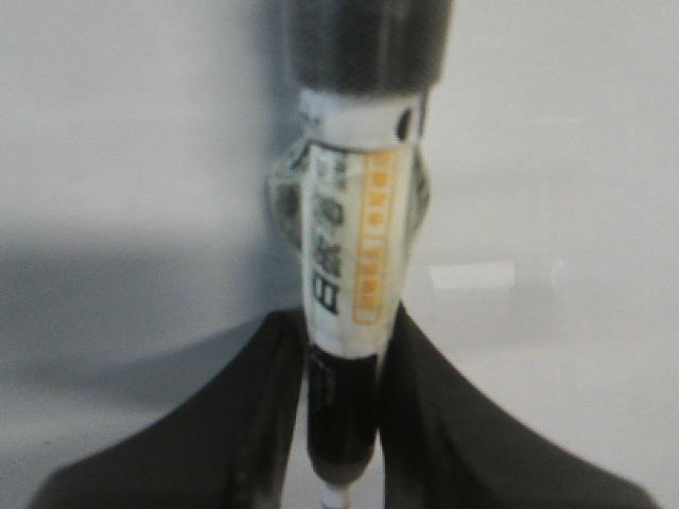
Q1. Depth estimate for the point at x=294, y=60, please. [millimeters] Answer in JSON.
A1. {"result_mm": 74}

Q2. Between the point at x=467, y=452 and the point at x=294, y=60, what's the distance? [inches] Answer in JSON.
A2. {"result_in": 2.2}

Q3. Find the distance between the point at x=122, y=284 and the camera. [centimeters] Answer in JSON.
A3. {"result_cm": 11.2}

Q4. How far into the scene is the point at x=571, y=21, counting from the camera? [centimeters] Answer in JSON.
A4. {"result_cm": 10.0}

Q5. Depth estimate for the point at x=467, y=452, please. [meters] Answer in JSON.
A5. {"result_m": 0.066}

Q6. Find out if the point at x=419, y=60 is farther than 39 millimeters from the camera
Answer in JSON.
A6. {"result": true}

